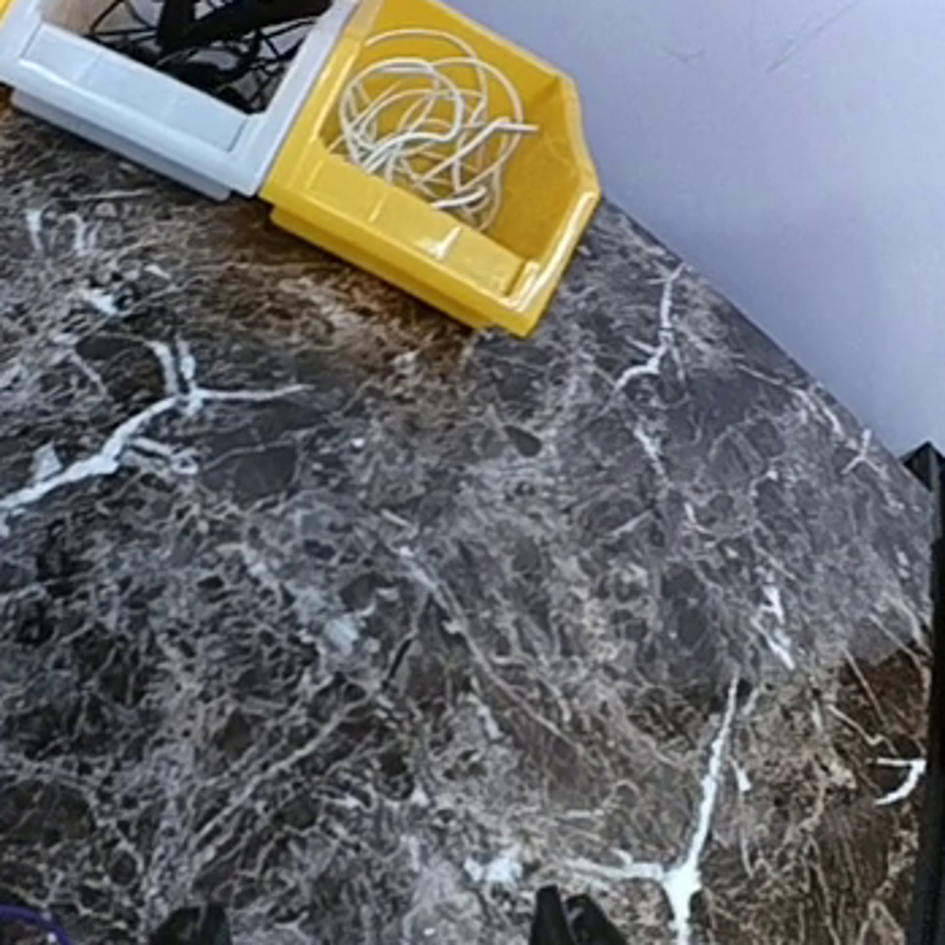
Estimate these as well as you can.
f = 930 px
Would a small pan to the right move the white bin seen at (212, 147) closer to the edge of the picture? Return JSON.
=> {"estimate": "yes"}
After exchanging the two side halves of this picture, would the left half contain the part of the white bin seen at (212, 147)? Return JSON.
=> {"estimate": "no"}
